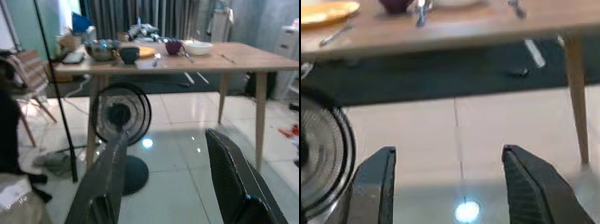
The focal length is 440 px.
Measured from the camera, the yellow plate at pixel [317, 13] is 37.7 inches away.
In the depth comparison of point [545, 174] and point [523, 26], the closer one is point [545, 174].
The z-distance from the camera to point [310, 139] is 37.3 inches.
The estimated depth of point [454, 6] from the camera is 36.5 inches.
